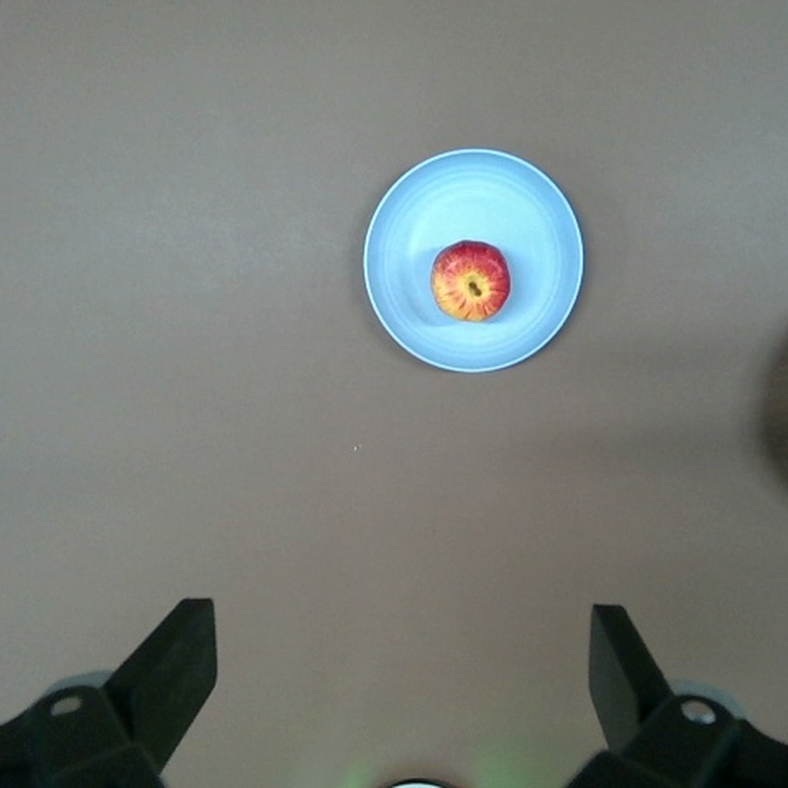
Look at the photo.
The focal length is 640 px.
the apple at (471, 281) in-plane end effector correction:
3.4 centimeters right; 13.0 centimeters up.
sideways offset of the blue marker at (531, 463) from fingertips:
No blue marker visible.
